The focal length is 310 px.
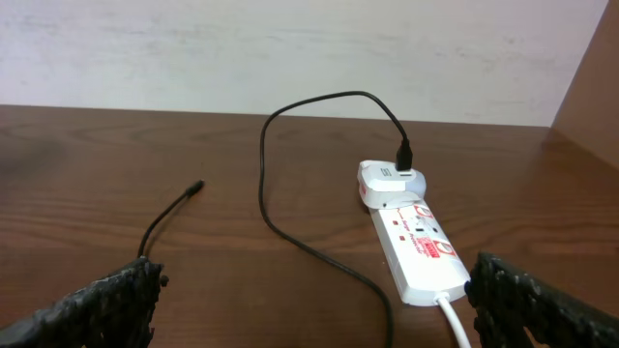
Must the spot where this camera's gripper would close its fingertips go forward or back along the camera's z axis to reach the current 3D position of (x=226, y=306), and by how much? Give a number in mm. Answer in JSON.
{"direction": "forward", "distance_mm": 166}

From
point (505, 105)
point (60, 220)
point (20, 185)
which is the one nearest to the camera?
point (60, 220)

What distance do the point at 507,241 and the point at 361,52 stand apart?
37.6 centimetres

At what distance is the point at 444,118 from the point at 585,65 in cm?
25.8

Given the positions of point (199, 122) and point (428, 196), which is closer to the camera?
point (428, 196)

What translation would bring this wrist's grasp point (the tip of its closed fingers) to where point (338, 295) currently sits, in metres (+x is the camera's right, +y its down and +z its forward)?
(0.028, 0.073, 0.181)

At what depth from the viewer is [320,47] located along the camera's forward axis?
0.544m

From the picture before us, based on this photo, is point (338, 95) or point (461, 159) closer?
point (461, 159)

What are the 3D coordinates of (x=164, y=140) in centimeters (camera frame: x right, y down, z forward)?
(-22.6, -5.1, 49.8)

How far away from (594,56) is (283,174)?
1.954 feet

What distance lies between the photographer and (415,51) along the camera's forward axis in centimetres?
55.6

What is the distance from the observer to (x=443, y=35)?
1.784ft

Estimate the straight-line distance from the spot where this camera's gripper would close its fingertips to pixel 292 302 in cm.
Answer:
18.9

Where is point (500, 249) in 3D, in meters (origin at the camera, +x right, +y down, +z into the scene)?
(0.209, 0.083, 0.335)

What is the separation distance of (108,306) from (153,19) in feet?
1.829

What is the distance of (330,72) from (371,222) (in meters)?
0.317

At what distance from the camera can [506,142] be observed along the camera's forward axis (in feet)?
1.849

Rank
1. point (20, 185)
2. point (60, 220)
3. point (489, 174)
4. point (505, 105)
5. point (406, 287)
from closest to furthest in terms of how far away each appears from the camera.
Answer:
point (406, 287), point (60, 220), point (20, 185), point (489, 174), point (505, 105)

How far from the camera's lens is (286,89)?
1.899ft

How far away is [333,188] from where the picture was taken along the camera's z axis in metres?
0.415

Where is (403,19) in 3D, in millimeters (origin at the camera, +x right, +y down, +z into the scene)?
(165, -259, 528)

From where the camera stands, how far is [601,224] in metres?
0.382

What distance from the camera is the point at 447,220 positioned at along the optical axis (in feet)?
1.214

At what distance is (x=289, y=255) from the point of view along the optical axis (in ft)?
1.026

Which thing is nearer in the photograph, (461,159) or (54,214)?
(54,214)

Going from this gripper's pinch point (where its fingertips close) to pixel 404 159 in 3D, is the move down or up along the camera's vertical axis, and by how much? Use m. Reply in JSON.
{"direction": "up", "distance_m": 0.050}

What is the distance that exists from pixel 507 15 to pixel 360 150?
35.0cm
